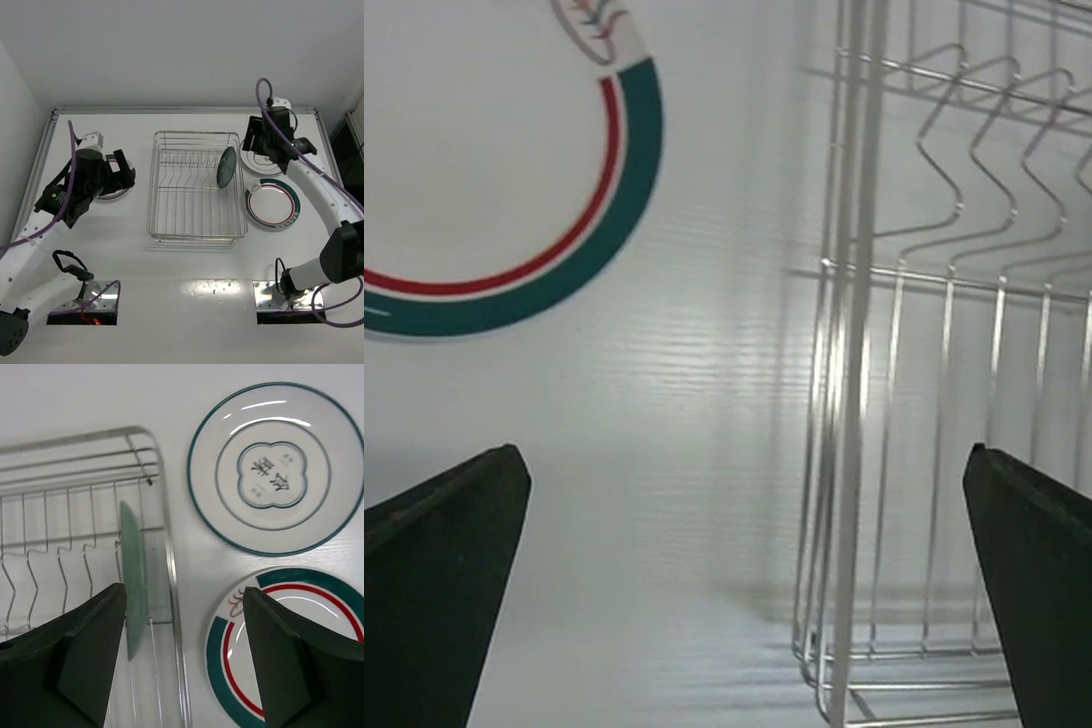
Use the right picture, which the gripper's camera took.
Which of the two, the rack at (1054, 295) or the surface at (509, 558), is further from the camera? Return JSON.
=> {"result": "rack at (1054, 295)"}
Depth of the surface at (499, 99) from the viewer (mm)? Return JSON.
=> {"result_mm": 345}
Where along the depth axis is the surface at (581, 356), counting from the camera (mm)? Return JSON.
=> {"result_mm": 355}
Distance between the surface at (509, 558) and the rack at (1054, 295) please
(in mm) Return JSON.
=> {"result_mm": 370}
What's the depth to the surface at (558, 321) (mm)? Return JSON.
=> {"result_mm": 353}
